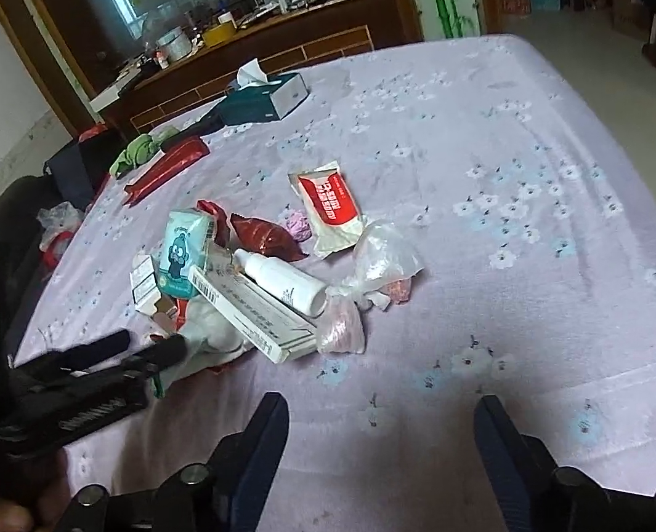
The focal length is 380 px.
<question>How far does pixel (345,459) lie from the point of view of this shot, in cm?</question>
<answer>21.8cm</answer>
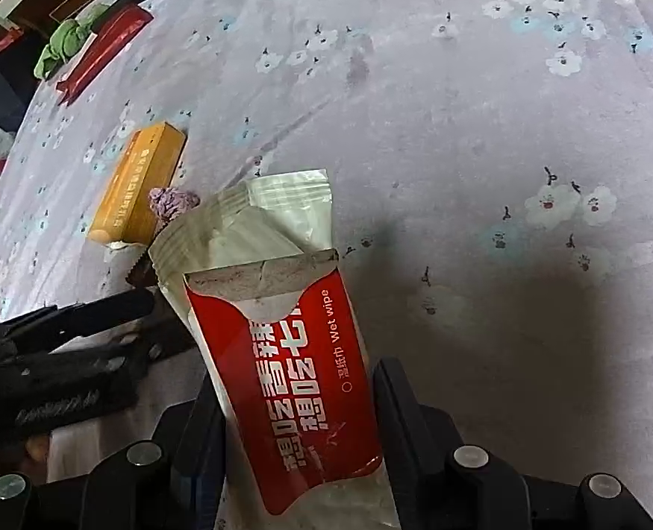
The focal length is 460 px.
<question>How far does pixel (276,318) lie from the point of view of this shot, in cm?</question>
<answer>10.5cm</answer>
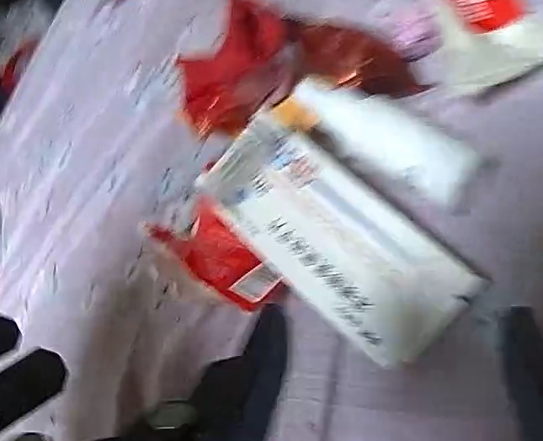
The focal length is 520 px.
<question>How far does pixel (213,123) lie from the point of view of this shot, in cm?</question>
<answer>26.7cm</answer>
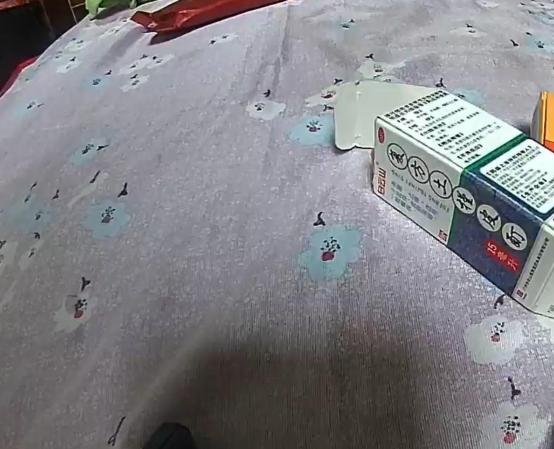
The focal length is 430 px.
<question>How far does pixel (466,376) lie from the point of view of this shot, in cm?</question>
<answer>10.7cm</answer>
